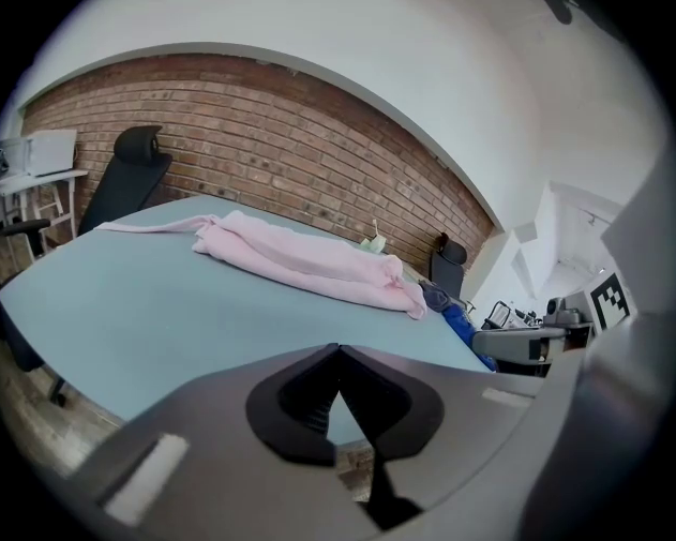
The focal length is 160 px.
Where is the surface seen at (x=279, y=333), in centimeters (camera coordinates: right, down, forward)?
(-7.4, 8.0, 19.0)

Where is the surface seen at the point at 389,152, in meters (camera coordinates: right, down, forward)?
(0.270, -0.615, 0.713)

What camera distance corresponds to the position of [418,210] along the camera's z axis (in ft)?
3.01

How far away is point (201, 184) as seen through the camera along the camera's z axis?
0.56 meters

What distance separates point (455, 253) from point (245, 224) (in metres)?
1.23

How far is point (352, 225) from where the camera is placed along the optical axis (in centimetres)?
86.1

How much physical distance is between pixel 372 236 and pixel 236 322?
85.9 cm

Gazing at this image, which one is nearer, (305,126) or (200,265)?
(200,265)

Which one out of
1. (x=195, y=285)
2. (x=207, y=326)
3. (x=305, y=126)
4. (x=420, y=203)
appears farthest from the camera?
(x=420, y=203)

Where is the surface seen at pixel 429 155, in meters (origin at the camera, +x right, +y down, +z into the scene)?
(0.539, -0.674, 0.760)

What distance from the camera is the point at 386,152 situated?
0.71m

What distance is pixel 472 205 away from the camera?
100.9cm

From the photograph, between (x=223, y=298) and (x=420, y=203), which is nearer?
(x=223, y=298)

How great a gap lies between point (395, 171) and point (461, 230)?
77.8 cm

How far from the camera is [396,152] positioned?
71.9 centimetres

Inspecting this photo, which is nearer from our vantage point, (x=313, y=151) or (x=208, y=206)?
(x=208, y=206)

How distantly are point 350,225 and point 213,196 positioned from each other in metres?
0.71

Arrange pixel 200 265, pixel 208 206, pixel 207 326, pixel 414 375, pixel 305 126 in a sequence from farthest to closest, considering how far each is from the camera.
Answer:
pixel 305 126 > pixel 208 206 > pixel 200 265 > pixel 207 326 > pixel 414 375

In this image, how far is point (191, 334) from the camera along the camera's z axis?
129mm

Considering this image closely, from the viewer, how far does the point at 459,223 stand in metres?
1.05

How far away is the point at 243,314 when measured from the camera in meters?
0.19

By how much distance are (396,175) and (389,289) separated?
0.73 metres

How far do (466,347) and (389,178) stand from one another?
833 millimetres
